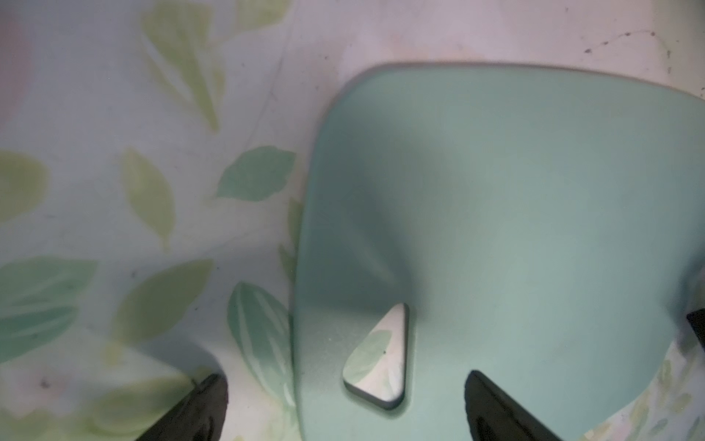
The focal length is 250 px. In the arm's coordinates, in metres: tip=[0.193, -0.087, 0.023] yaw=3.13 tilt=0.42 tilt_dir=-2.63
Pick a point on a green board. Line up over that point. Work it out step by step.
Green board: pixel (505, 198)
Where the gripper would land: (336, 341)
Gap right in the image ≈ 0.081 m
Gap up in the image ≈ 0.055 m
Image right, in the arm's axes = (cos(yaw), sin(yaw)) = (cos(3.13), sin(3.13)) = (-1.000, 0.012)
Image up, in the arm's axes = (-sin(yaw), cos(yaw)) = (-0.012, -1.000)
Move = gap right · image right + gap up · image up = 0.081 · (-1.000, 0.012) + 0.055 · (-0.012, -1.000) = (-0.082, -0.054) m
Target = tip + move = (0.193, -0.087) + (-0.082, -0.054) = (0.111, -0.141) m
Distance to move = √((-0.082)² + (-0.054)²) = 0.098 m
Lined up before the move (within 0.02 m)? 0.098 ≥ 0.02, so no
